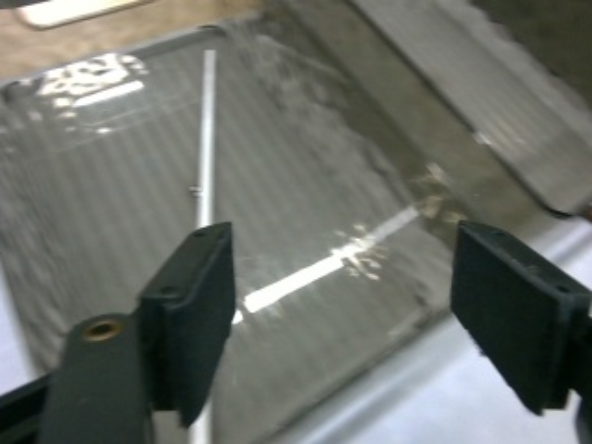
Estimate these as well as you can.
From the look of it, the thin pale chopstick at x=208, y=139 is 9.9 in from the camera.
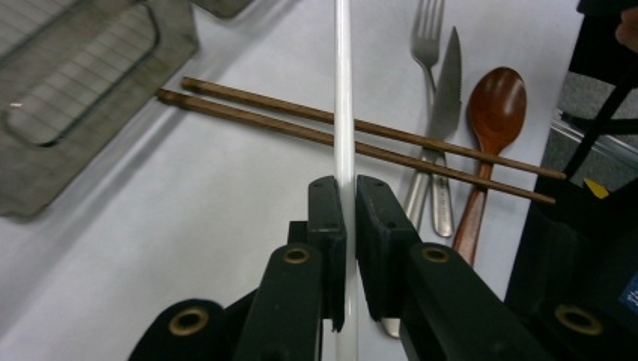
From the look of it, the knife at x=449, y=97 is 9.2 in from the camera.
